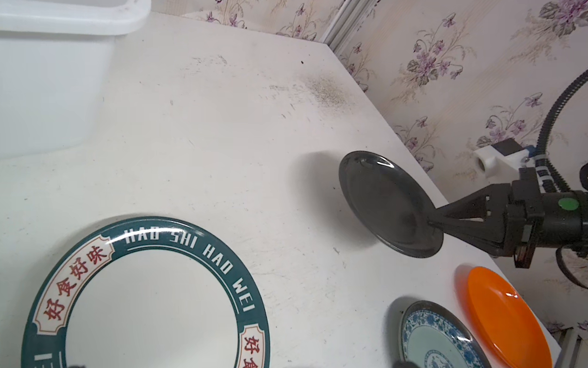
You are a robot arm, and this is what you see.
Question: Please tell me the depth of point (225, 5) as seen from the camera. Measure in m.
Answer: 0.594 m

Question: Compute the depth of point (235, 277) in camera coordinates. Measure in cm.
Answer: 27.9 cm

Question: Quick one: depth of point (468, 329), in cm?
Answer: 45.7 cm

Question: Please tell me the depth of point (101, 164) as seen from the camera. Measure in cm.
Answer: 27.7 cm

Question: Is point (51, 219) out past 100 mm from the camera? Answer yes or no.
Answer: yes

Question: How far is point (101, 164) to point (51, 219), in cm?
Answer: 7.0 cm

